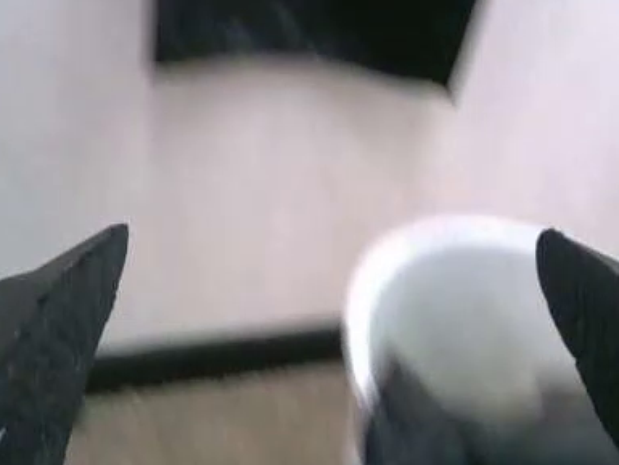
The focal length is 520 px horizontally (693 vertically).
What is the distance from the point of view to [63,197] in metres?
0.494

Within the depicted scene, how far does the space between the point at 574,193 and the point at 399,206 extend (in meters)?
0.273

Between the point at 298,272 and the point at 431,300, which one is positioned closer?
the point at 431,300

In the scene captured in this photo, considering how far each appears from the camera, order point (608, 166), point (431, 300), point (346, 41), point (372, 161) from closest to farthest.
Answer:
point (431, 300) → point (346, 41) → point (372, 161) → point (608, 166)

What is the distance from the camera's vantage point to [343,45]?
1.653 ft

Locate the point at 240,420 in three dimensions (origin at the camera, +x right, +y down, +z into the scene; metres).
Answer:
(-0.081, 0.166, 0.609)

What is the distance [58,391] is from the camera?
9.2 cm

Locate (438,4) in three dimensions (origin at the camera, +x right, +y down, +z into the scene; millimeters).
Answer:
(118, -157, 491)

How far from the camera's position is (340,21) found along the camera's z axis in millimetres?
489

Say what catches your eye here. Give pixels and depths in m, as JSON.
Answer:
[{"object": "bin", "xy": [468, 306], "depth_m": 0.413}]

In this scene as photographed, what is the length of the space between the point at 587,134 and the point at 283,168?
41.1 cm

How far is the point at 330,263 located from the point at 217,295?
5.50 inches

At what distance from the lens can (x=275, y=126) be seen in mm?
542

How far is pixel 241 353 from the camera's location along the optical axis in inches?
25.37

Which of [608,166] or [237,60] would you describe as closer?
[237,60]

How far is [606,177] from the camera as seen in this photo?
0.742 m

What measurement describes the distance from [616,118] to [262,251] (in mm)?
482

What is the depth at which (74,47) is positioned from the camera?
17.53 inches
